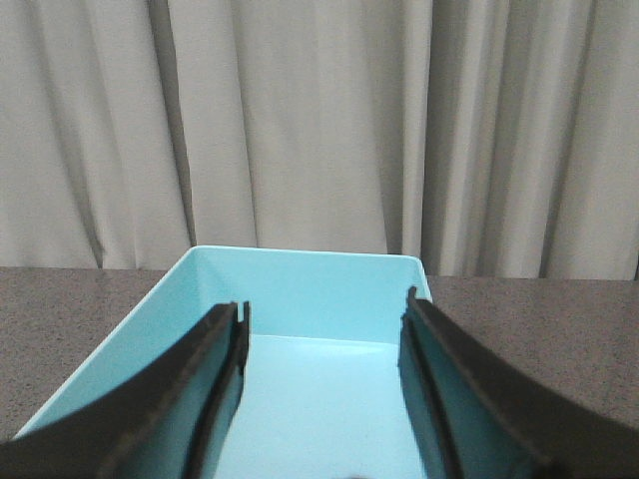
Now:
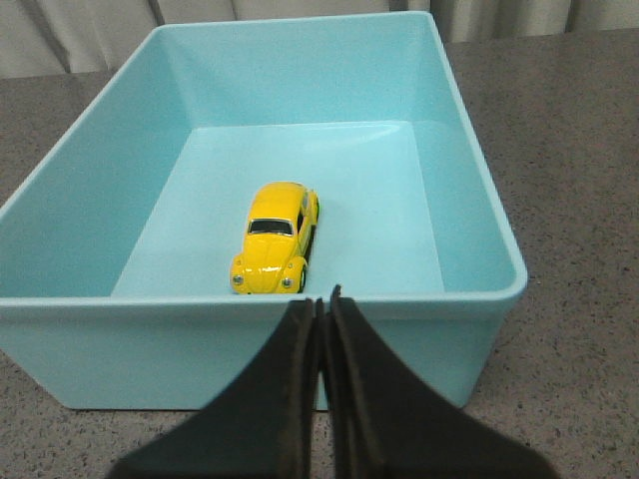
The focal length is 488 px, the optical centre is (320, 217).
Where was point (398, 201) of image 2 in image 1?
[386, 426]
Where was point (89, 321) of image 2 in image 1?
out of view
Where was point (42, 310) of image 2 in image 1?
out of view
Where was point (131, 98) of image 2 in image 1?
[160, 307]
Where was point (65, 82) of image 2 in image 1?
[95, 276]
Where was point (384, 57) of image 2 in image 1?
[380, 289]
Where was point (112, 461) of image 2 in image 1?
out of view
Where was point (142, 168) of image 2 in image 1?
hidden
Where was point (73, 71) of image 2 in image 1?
[104, 267]
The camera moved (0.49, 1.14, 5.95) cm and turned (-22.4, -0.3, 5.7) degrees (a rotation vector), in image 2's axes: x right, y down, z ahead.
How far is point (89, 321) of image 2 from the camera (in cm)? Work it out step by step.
Match in image 1: out of view, so can't triangulate
Estimated depth ≈ 19.9 cm
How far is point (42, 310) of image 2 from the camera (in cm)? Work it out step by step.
Match in image 1: out of view, so can't triangulate
Estimated depth ≈ 19.4 cm
